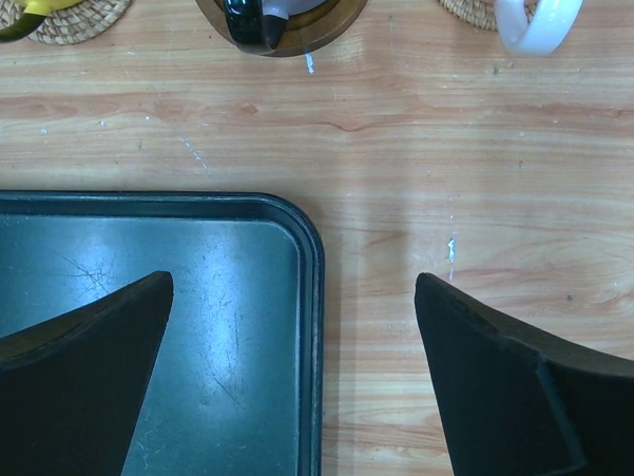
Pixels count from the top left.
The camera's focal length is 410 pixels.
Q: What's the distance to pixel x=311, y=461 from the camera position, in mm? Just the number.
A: 227
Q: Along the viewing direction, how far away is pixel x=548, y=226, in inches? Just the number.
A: 9.2
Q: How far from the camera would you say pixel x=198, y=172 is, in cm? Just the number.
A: 24.6
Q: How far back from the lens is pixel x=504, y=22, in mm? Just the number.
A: 191
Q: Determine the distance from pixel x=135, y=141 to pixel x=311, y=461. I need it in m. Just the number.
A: 0.213
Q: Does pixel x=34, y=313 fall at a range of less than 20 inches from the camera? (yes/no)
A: yes
